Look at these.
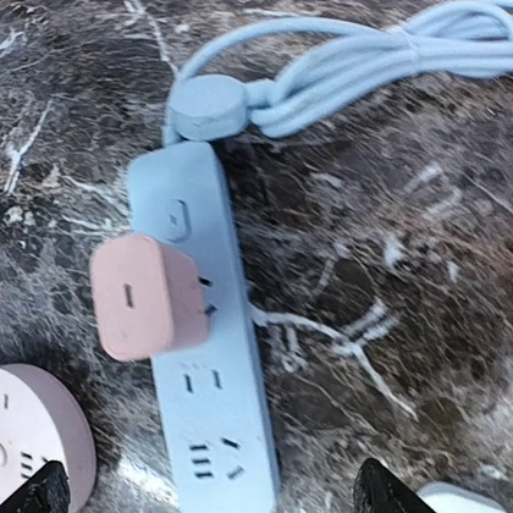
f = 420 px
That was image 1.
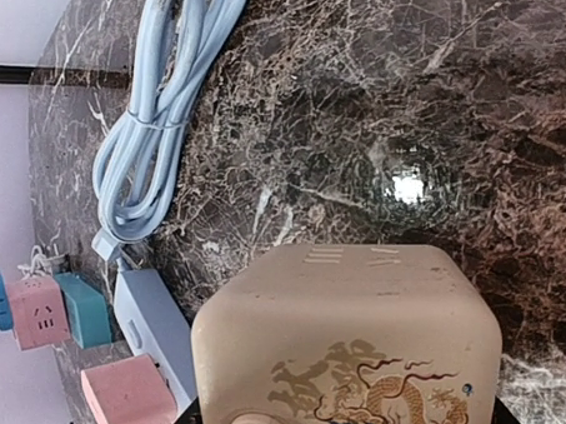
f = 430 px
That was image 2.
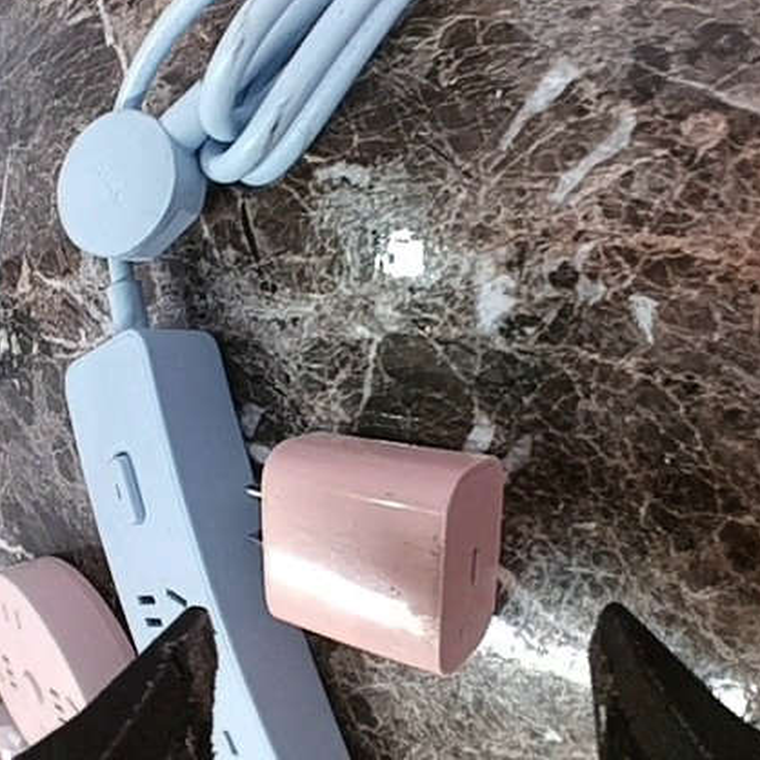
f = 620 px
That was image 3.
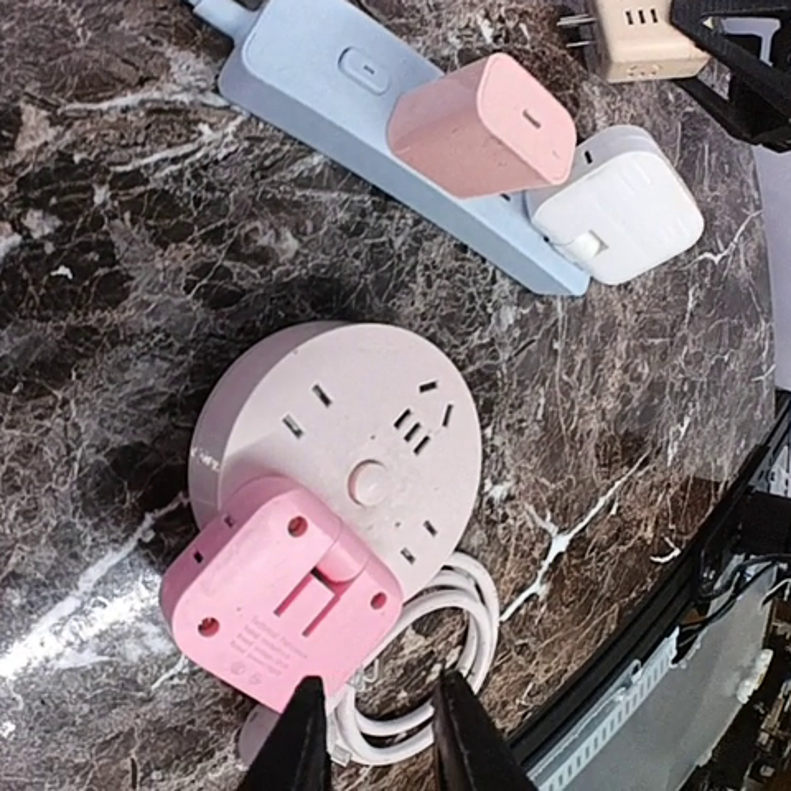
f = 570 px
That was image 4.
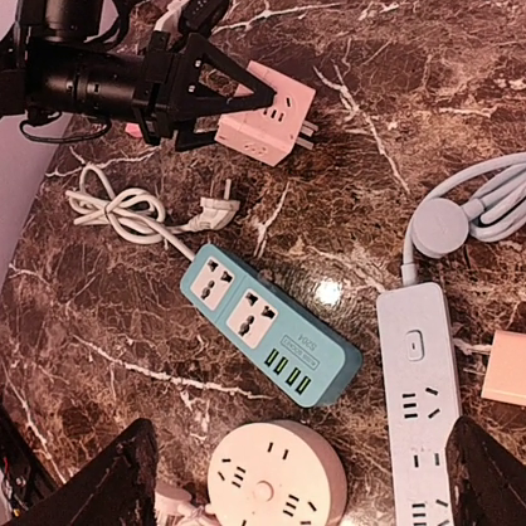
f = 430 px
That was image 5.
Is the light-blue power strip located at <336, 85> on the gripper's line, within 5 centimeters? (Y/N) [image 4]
N
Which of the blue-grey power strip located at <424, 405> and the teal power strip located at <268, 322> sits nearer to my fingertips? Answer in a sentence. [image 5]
That would be the blue-grey power strip.
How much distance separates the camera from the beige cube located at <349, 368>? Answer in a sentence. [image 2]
The camera is 6.8 centimeters from the beige cube located at <349, 368>.
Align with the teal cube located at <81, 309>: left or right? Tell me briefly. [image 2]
Left, that's it.
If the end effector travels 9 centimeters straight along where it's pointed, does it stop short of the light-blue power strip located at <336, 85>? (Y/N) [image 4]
Y
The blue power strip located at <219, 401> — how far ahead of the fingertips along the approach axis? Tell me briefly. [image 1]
Approx. 6.7 centimeters.
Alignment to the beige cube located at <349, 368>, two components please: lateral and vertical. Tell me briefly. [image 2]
About 0.1 centimeters right and 3.2 centimeters up.
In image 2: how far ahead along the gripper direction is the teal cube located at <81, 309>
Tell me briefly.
19.2 centimeters forward.
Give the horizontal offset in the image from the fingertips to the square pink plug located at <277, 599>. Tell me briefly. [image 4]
2.8 centimeters left.
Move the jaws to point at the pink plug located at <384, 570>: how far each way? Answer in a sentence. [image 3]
0.3 centimeters left and 0.2 centimeters up should do it.
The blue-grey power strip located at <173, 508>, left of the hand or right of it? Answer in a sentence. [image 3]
The answer is left.
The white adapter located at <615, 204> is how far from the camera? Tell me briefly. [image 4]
Roughly 18.4 centimeters from the viewpoint.
